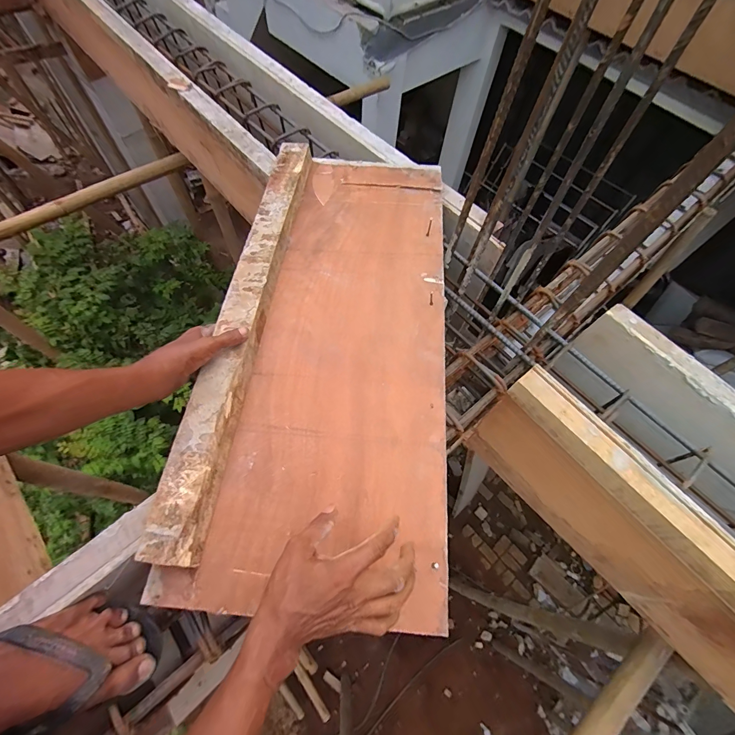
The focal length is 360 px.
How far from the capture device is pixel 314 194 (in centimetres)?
73.7

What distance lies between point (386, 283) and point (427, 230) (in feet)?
0.469

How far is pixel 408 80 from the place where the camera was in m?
2.326

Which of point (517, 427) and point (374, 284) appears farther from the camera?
point (517, 427)

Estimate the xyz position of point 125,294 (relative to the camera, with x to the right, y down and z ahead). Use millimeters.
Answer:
(-1386, -419, 2042)

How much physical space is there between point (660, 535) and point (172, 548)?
0.660 m

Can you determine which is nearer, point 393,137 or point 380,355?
point 380,355

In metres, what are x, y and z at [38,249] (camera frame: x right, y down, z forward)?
(-1.956, -0.703, 2.121)

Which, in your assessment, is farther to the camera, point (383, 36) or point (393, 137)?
point (393, 137)

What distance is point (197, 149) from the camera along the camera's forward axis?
3.769 ft

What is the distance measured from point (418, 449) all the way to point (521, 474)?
0.412 m

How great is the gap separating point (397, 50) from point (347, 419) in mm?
2628

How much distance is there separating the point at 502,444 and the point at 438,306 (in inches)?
14.75

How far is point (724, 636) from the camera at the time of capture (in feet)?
1.919

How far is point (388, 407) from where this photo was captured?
508 mm

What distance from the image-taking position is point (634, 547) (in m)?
0.628

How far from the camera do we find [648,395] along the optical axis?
645 millimetres

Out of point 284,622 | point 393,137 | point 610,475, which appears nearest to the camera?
point 284,622

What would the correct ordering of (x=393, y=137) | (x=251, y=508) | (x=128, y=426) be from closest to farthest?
1. (x=251, y=508)
2. (x=128, y=426)
3. (x=393, y=137)

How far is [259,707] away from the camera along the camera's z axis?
0.275 metres

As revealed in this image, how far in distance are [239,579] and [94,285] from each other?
227.9 centimetres

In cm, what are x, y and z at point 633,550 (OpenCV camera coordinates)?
(47.3, 32.6, 63.4)

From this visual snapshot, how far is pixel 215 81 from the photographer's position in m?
1.089
